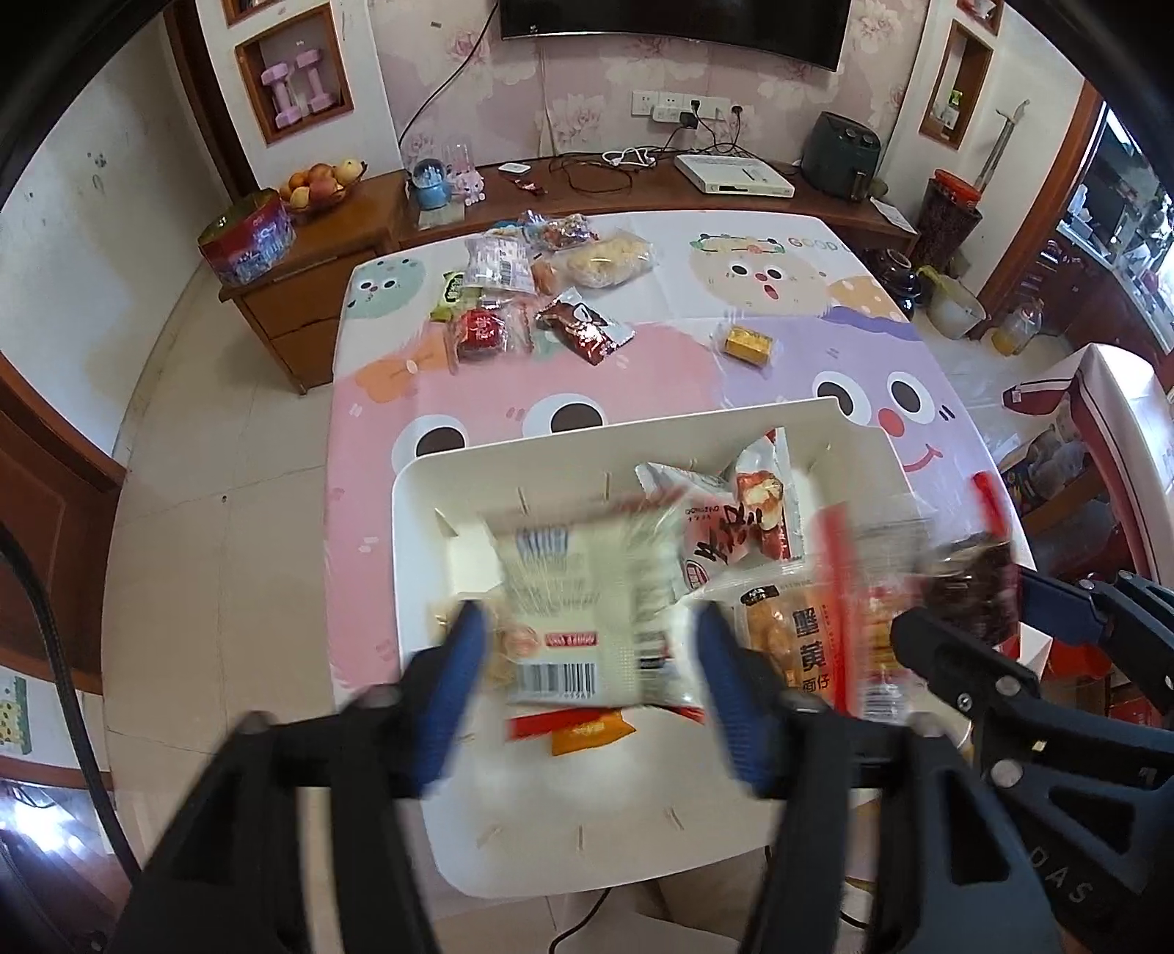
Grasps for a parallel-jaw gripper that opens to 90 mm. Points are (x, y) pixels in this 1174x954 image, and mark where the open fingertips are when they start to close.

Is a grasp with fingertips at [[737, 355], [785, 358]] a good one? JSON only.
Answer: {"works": false, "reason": "finger_hits_object"}

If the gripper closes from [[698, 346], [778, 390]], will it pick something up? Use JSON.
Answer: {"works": false, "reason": "misses"}

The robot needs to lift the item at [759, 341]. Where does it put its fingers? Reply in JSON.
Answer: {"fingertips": [[707, 334], [785, 376]]}

